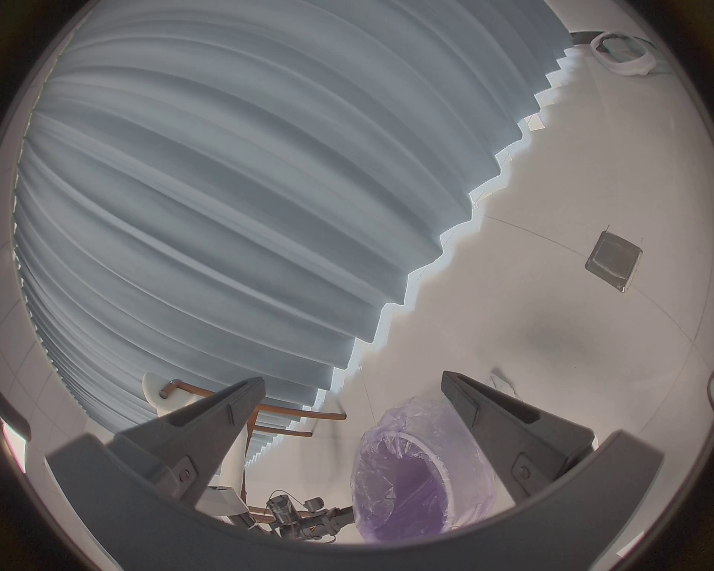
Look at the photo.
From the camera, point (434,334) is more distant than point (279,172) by 103 millimetres.
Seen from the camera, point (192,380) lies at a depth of 737 millimetres.
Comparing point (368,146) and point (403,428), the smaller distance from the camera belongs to point (403,428).
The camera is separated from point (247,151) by 403 millimetres.
